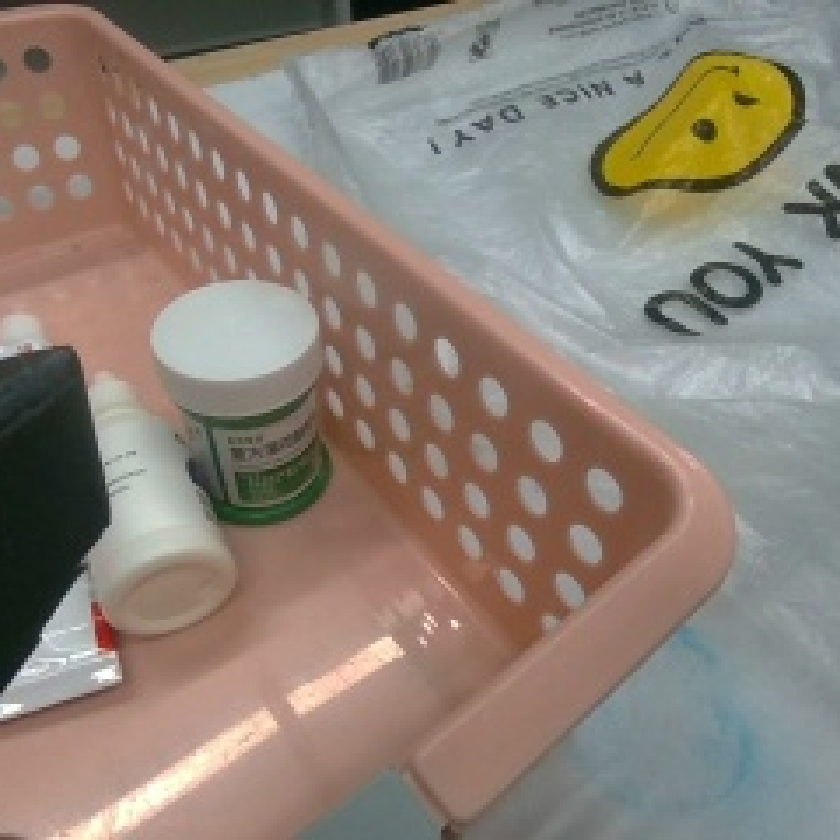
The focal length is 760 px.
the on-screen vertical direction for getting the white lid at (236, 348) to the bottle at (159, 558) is down
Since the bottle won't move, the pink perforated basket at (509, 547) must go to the left in the image to meet it.
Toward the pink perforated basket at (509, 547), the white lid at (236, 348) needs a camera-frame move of 6.4 centimeters to the right, 4.6 centimeters down and 1.1 centimeters back.
